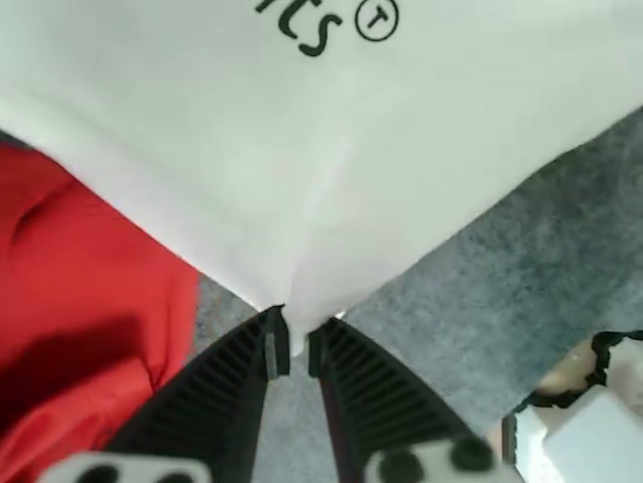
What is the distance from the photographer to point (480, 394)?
22.0 cm

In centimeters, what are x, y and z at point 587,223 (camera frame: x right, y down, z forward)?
(10.7, -0.7, 18.2)

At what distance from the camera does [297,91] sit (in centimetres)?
13.5

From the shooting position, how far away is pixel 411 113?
139mm

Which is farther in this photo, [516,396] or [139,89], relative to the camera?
[516,396]

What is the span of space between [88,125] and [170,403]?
7.8 centimetres

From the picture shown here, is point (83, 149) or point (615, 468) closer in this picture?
point (83, 149)

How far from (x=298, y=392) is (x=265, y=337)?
0.094 metres

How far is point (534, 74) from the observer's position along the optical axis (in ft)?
0.487

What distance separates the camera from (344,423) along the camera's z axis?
8.9 cm

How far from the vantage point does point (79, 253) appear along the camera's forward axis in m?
0.133

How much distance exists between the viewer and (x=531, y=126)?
153mm

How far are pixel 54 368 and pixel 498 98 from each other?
166 millimetres

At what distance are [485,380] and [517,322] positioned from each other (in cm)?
3.4

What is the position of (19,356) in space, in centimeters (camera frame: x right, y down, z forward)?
(-9.1, 3.5, 13.8)

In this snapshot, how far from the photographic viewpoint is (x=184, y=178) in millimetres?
135

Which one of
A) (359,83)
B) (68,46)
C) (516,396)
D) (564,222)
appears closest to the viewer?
(68,46)

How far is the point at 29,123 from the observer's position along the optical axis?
0.385 ft

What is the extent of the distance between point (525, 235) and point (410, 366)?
75 millimetres

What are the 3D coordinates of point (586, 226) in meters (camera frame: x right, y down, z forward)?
(0.107, -0.006, 0.183)

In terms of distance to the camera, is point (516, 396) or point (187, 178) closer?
point (187, 178)

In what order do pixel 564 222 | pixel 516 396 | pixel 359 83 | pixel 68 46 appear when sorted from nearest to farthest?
pixel 68 46
pixel 359 83
pixel 564 222
pixel 516 396

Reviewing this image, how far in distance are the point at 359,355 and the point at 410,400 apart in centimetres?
2.0
